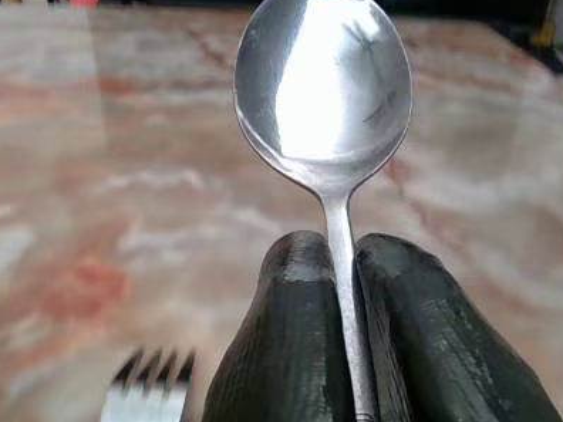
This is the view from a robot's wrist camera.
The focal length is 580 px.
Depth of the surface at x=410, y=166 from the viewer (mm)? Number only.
346

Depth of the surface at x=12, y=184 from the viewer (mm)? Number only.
313

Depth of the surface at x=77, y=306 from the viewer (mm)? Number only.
223

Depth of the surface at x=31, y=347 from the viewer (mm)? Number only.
203

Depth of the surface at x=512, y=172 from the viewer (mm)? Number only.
345

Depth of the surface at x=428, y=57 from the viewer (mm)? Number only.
595

